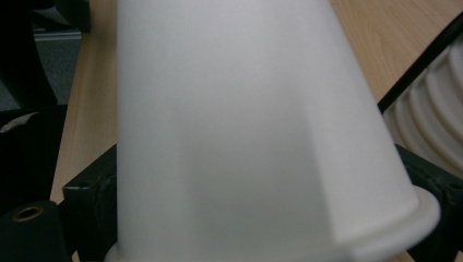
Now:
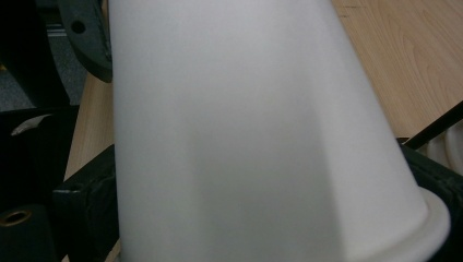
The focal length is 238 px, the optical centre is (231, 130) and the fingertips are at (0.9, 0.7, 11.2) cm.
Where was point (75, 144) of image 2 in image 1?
[64, 143]
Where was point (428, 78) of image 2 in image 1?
[394, 66]
